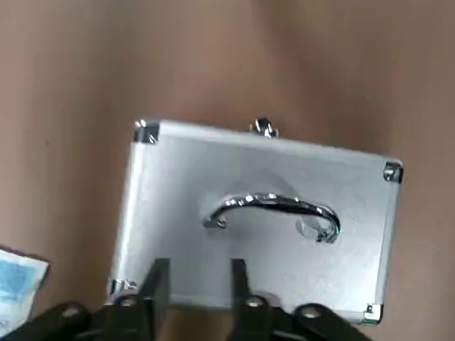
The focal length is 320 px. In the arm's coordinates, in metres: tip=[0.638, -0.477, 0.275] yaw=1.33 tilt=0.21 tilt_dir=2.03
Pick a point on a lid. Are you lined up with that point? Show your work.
Lid: at (259, 216)
Going straight down, the gripper lands at: (188, 232)
Error right in the picture ≈ 0.061 m
Error up in the picture ≈ 0.012 m
Picture right, in the arm's axes = (cos(yaw), sin(yaw)) = (cos(1.33), sin(1.33)) = (0.238, 0.971)
Picture up, in the arm's axes = (-sin(yaw), cos(yaw)) = (-0.971, 0.238)
Move = error right * picture right + error up * picture up = 0.061 * (0.238, 0.971) + 0.012 * (-0.971, 0.238) = (0.003, 0.062) m
New position = tip + move = (0.638, -0.477) + (0.003, 0.062) = (0.641, -0.415) m
Distance to move = sqrt(0.003^2 + 0.062^2) = 0.062 m
Lined up (within 0.02 m)? 0.062 >= 0.02, so no
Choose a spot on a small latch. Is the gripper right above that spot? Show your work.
Small latch: at (262, 126)
Going straight down, the gripper lands at: (188, 232)
Error right in the picture ≈ 0.082 m
Error up in the picture ≈ 0.098 m
Picture right, in the arm's axes = (cos(yaw), sin(yaw)) = (cos(1.33), sin(1.33)) = (0.238, 0.971)
Picture up, in the arm's axes = (-sin(yaw), cos(yaw)) = (-0.971, 0.238)
Move = error right * picture right + error up * picture up = 0.082 * (0.238, 0.971) + 0.098 * (-0.971, 0.238) = (-0.076, 0.103) m
New position = tip + move = (0.638, -0.477) + (-0.076, 0.103) = (0.562, -0.374) m
Distance to move = sqrt((-0.076)^2 + 0.103^2) = 0.128 m
Lined up (within 0.02 m)? 0.128 >= 0.02, so no
